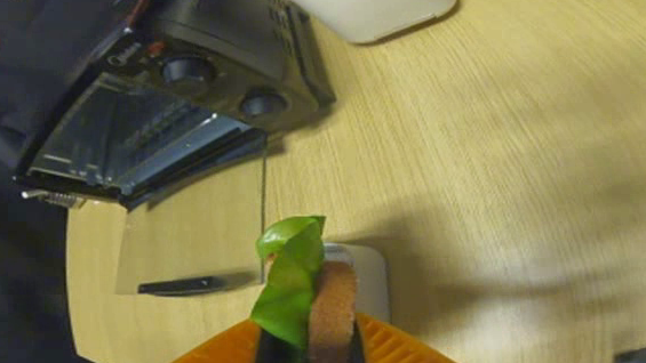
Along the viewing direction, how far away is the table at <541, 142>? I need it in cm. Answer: roughly 21.7cm
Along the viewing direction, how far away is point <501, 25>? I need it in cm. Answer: roughly 25.3cm
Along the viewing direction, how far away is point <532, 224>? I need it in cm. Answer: roughly 20.7cm
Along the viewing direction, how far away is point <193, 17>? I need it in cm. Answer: roughly 23.3cm
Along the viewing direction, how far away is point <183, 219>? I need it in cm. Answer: roughly 42.9cm
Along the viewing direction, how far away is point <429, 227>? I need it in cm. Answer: roughly 24.9cm
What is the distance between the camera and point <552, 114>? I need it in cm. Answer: roughly 21.5cm
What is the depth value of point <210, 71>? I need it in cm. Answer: roughly 24.6cm
